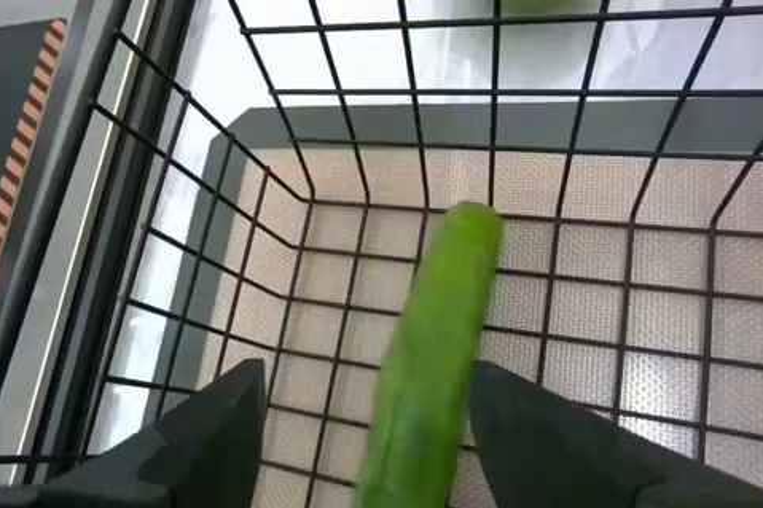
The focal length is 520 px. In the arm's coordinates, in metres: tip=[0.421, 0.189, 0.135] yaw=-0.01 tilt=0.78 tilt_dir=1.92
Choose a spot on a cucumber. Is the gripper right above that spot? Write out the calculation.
Cucumber: pixel (427, 382)
Where the gripper would land: (425, 423)
Gap right in the image ~ 0.002 m
Gap up in the image ~ 0.014 m
Image right, in the arm's axes = (cos(yaw), sin(yaw)) = (cos(-0.01), sin(-0.01)) = (1.000, -0.010)
Image up, in the arm's axes = (-sin(yaw), cos(yaw)) = (0.010, 1.000)
Move = gap right * image right + gap up * image up = 0.002 * (1.000, -0.010) + 0.014 * (0.010, 1.000) = (0.002, 0.014) m
New position = tip + move = (0.421, 0.189) + (0.002, 0.014) = (0.423, 0.203) m
Distance to move = sqrt(0.002**2 + 0.014**2) = 0.014 m
Lined up (within 0.02 m)? 0.014 < 0.02, so yes
